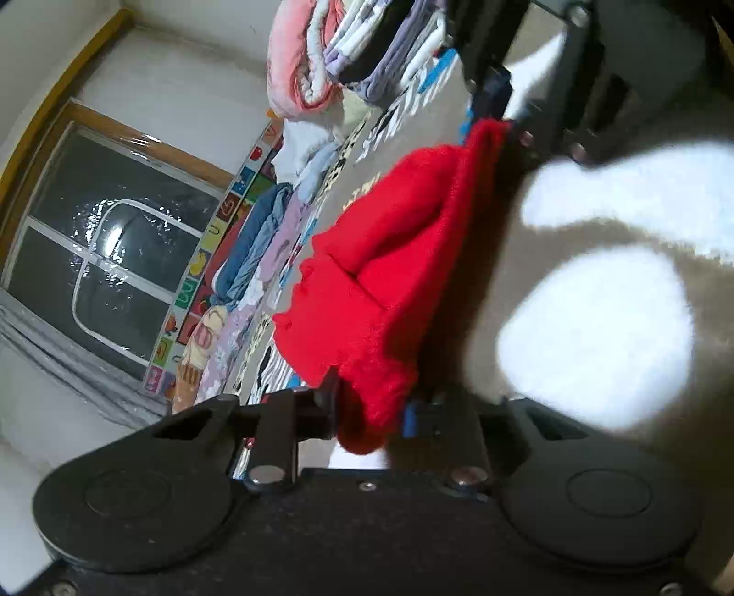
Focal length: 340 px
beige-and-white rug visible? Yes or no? yes
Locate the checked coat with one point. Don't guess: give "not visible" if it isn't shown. not visible
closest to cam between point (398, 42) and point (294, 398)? point (294, 398)
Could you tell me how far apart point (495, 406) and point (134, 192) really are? 205.3 centimeters
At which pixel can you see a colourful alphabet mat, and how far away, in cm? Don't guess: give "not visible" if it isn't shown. (206, 256), 162.7 centimeters
